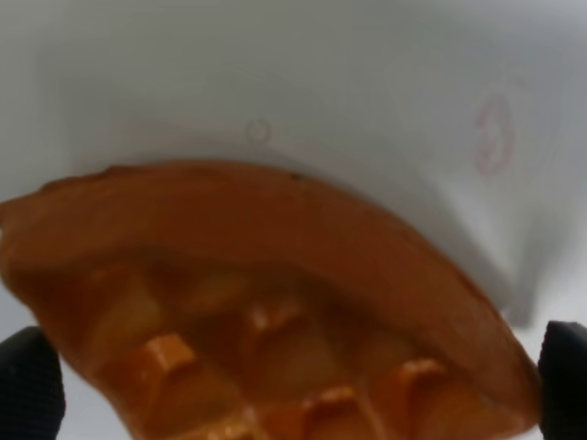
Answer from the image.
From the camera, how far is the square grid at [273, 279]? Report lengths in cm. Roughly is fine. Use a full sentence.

The square grid at [273, 279] is at a depth of 9 cm.

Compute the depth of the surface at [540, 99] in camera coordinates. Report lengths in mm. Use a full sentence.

The z-distance from the camera to the surface at [540, 99] is 99 mm.

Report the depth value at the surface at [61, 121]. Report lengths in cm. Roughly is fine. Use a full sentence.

The estimated depth of the surface at [61, 121] from the camera is 11 cm.

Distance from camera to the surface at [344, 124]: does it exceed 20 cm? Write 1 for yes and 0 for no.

0

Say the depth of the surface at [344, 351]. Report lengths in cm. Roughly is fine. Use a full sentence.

Relative to the camera, the surface at [344, 351] sits at a depth of 9 cm.

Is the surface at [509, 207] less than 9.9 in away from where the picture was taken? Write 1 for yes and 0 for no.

1

